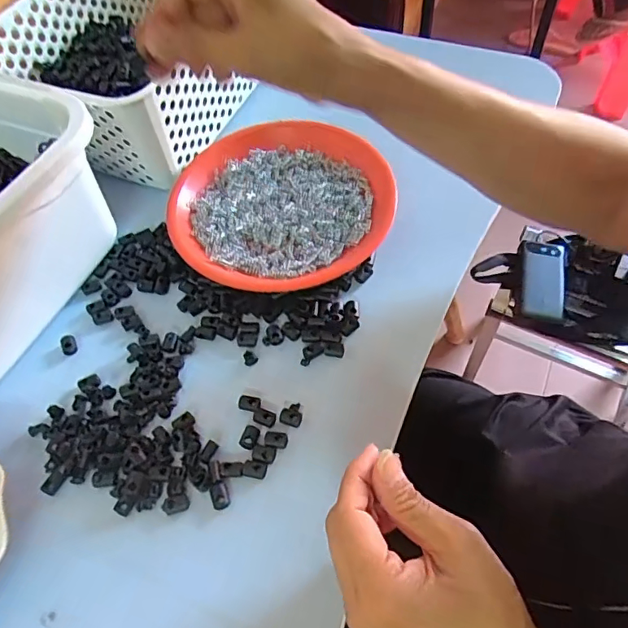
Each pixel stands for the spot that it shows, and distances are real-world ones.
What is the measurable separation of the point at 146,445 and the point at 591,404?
0.962 metres

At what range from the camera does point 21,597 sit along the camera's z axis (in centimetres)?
29.5

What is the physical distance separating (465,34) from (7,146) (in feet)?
6.422

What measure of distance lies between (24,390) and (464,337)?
0.904 meters

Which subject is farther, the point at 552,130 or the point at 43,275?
the point at 43,275

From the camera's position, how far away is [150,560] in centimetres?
30.9

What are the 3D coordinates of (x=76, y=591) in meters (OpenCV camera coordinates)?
(-0.143, 0.167, 0.300)

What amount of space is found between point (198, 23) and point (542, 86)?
1.353 ft

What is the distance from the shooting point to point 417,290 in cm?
40.3

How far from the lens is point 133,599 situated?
298 millimetres

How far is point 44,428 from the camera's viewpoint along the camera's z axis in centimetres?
35.7

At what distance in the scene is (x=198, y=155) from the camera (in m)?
0.483

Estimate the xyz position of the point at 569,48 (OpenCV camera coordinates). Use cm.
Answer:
(79.5, -82.8, 155.7)

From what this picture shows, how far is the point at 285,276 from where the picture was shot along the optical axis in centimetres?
40.2

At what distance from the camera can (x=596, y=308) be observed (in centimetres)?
81.1

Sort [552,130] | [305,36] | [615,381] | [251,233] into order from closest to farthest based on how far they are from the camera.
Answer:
1. [305,36]
2. [552,130]
3. [251,233]
4. [615,381]

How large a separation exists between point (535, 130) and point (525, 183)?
3.6cm

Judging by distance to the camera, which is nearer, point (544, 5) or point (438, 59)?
point (438, 59)

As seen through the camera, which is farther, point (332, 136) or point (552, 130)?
point (332, 136)

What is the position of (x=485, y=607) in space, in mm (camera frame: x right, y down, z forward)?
(77, 132, 224)

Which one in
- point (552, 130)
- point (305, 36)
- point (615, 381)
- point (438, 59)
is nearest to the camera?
point (305, 36)

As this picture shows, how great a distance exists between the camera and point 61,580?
30.3 centimetres

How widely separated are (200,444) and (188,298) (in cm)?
12.6
